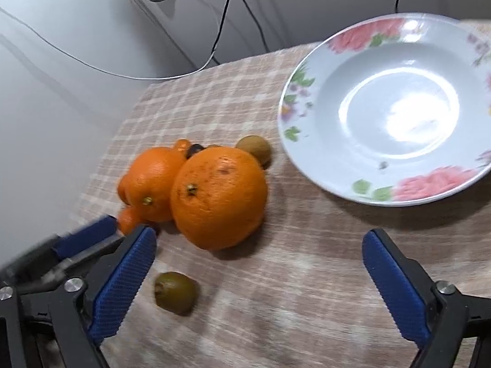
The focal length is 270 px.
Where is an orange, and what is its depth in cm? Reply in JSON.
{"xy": [219, 191], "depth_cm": 16.2}
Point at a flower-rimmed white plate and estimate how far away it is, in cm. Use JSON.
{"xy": [403, 109], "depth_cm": 17.7}
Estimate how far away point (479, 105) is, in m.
0.133
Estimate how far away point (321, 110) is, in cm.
20.5
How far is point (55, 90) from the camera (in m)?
0.353
